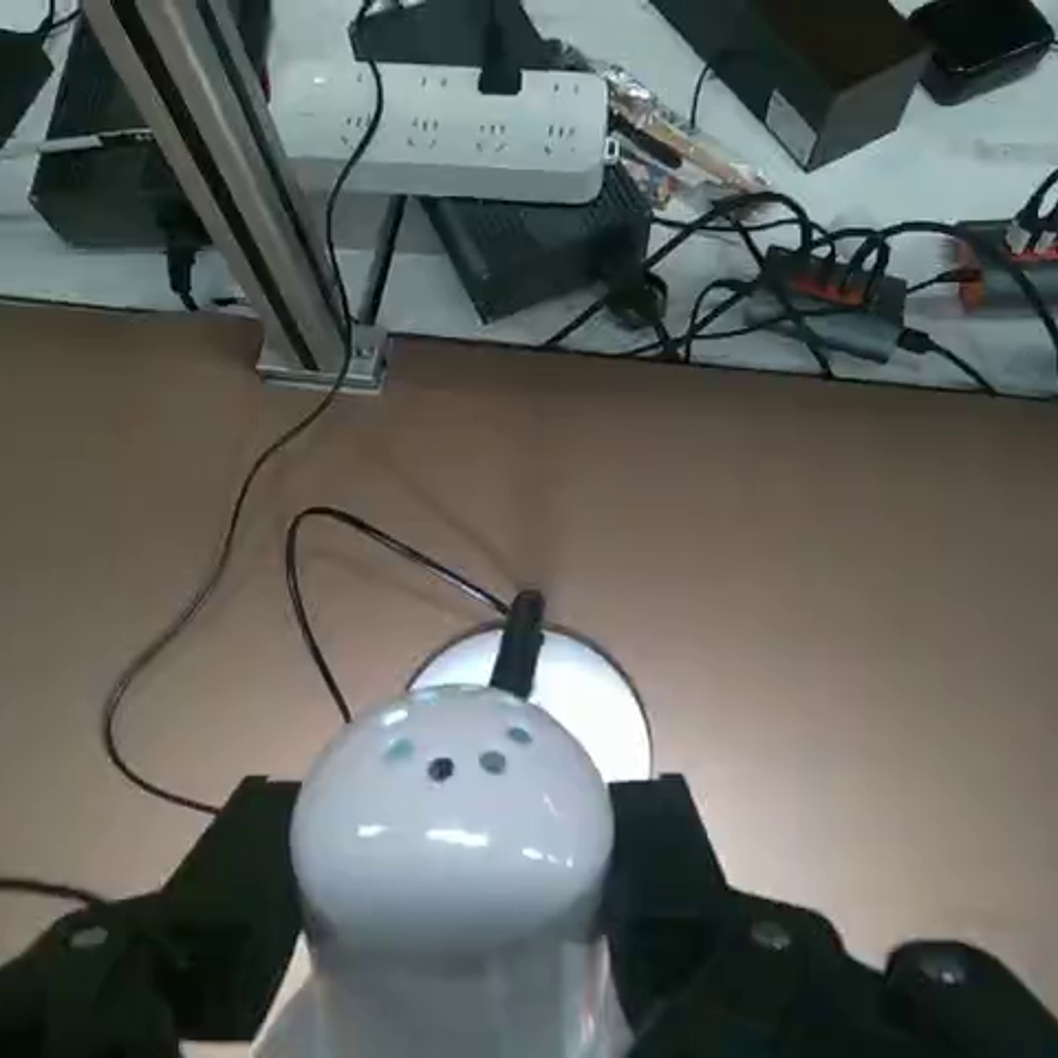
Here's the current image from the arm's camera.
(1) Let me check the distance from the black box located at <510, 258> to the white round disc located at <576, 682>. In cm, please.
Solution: 25.6
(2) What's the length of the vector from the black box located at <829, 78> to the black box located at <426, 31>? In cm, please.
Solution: 27.1
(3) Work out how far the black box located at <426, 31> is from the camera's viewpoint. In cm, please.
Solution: 57.8
